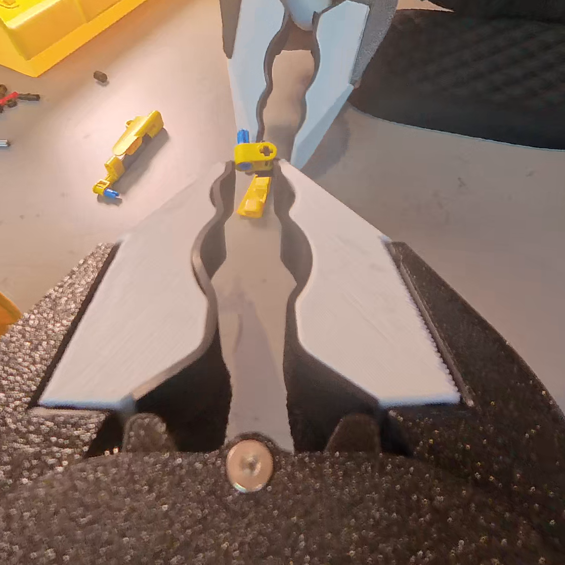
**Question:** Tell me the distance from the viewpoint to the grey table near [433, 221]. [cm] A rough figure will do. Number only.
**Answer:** 23

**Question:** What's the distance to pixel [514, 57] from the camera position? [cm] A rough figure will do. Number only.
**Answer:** 27

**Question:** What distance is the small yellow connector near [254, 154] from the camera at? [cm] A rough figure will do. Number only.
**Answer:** 14

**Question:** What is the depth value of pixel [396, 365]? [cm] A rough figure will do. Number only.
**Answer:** 7

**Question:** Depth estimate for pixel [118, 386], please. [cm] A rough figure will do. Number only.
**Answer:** 7

